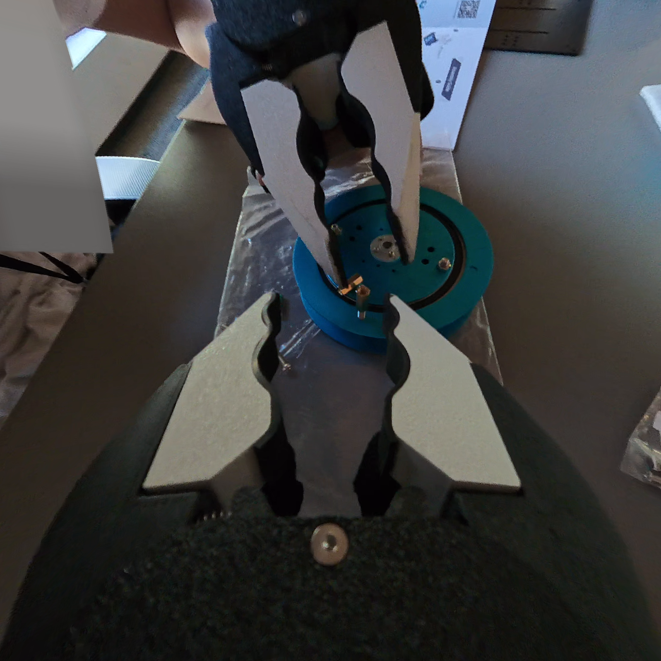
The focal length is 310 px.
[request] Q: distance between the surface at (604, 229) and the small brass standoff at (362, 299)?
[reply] They're about 182 mm apart.
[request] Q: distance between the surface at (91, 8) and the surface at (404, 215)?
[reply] They're about 339 mm apart.
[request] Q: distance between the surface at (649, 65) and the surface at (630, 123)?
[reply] They're about 96 mm apart.
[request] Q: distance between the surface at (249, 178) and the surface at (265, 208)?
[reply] They're about 42 mm apart.
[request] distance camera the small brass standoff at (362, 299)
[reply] It's about 169 mm away.
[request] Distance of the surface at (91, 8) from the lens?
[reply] Approximately 262 mm.
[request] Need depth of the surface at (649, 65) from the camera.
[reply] It's roughly 283 mm from the lens.
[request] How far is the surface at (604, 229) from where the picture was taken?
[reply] The depth is 209 mm.
